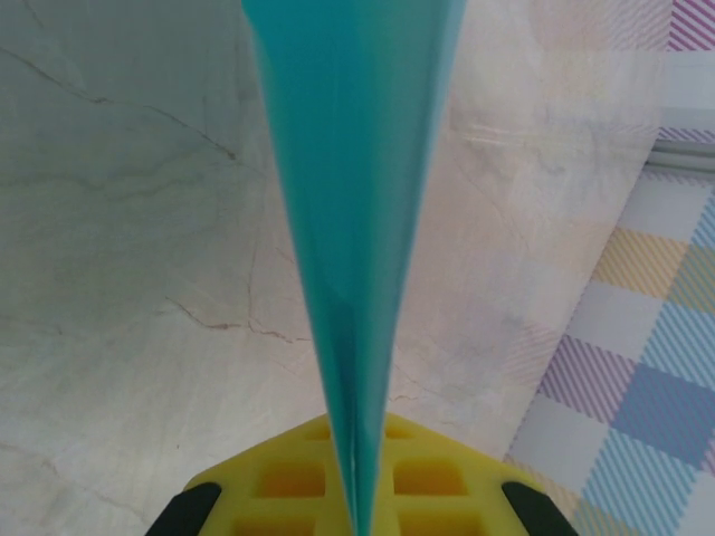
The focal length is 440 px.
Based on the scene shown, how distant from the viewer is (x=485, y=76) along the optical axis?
0.699 feet

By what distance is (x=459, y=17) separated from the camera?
18.4cm

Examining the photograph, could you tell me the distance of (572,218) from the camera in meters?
0.399

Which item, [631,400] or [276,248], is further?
[631,400]

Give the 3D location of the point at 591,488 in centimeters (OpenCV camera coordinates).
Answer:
(27.6, 25.3, 50.2)

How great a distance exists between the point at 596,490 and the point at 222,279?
0.545 metres

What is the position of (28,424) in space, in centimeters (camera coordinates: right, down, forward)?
(-7.9, 3.8, 10.7)

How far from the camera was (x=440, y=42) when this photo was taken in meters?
0.179

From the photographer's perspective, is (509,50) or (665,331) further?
(665,331)

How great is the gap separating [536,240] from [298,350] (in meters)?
0.243

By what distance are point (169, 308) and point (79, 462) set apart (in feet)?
0.157

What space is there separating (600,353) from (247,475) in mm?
604

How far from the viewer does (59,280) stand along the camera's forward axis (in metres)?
0.102

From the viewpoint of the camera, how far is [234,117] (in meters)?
0.122

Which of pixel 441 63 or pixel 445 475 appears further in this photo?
pixel 441 63

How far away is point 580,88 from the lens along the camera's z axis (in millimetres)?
315

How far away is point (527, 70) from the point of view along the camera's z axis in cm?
24.4
